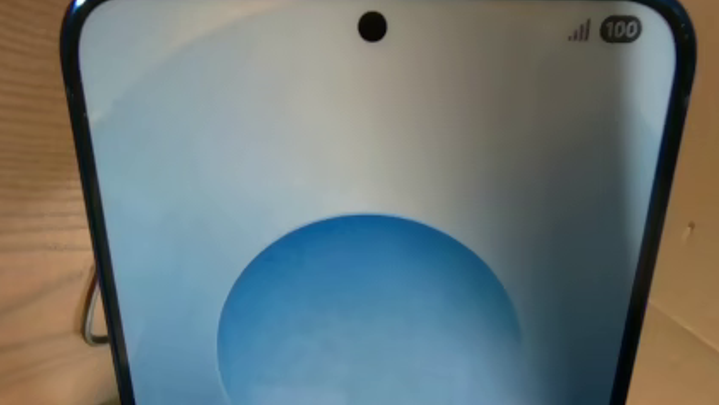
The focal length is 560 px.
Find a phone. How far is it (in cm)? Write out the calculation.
Location: (376, 147)
Opposite edges: (99, 274), (649, 278)
Span in the image = sqrt((649 - 99)**2 + (278 - 274)**2) = 550 px
Physical span ~ 7.6 cm
Depth = focal length * physical span / span in the image = 560 * 7.6 / 550 = 7.7 cm
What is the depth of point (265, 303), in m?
0.079
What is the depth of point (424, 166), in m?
0.072
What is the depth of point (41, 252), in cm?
26.5
